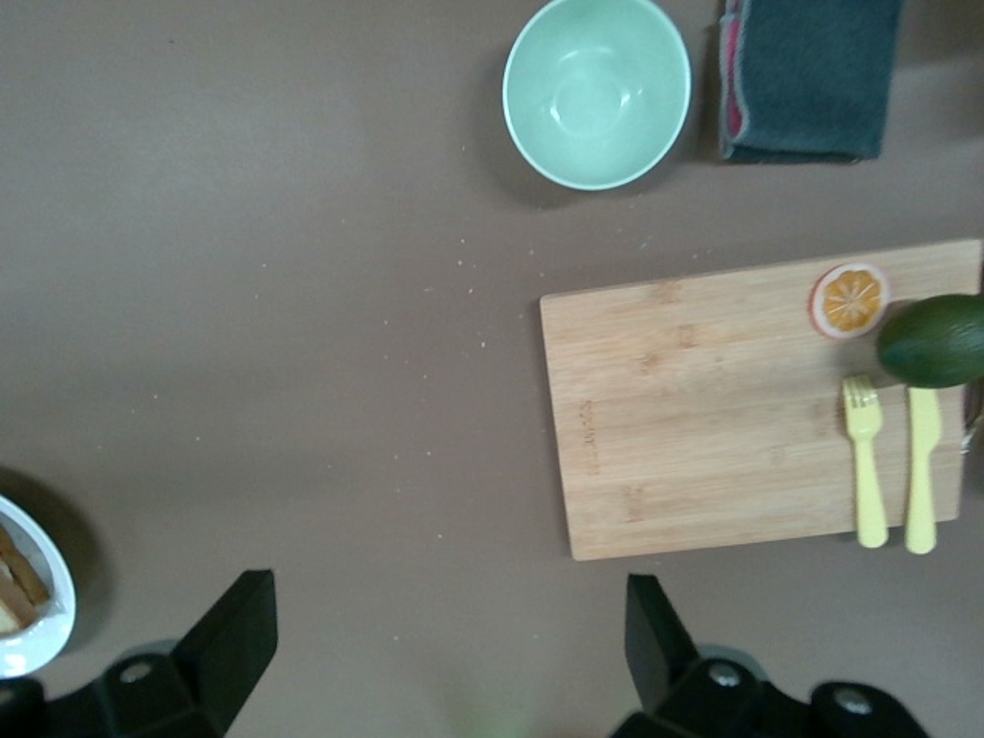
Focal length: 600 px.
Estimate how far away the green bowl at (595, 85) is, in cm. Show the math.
Real size ≈ 11.9 cm
Edges: (503, 95), (689, 95)
Size in the image = 689 - 503 = 186 px
Depth = focal length · real size / size in the image = 600 · 11.9 / 186 = 38.4 cm
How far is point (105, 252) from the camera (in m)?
0.477
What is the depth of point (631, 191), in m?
0.445
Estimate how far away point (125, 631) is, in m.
0.590
